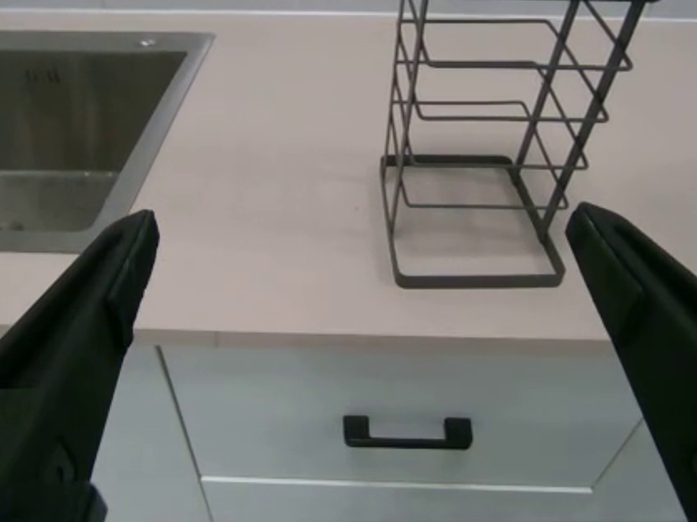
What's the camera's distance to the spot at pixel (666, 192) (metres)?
0.464 m

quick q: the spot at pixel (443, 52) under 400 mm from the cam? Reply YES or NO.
NO

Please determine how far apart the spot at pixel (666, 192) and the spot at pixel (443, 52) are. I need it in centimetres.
32.9 cm

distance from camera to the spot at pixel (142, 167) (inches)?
18.4 in

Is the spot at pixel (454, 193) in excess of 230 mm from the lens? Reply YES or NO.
YES

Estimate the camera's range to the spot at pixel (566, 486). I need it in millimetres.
519 mm

